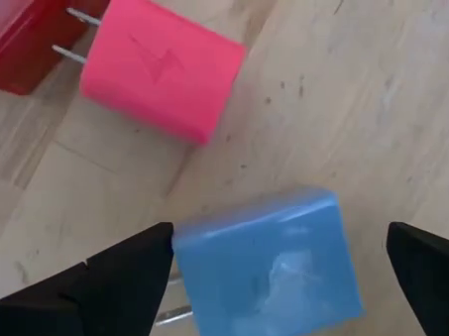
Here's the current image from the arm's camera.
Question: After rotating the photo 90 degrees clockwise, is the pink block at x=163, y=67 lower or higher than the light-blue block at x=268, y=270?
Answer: Higher.

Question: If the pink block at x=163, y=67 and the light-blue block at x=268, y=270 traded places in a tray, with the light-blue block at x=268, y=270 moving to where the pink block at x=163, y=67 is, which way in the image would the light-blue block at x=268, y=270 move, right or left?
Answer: Left.

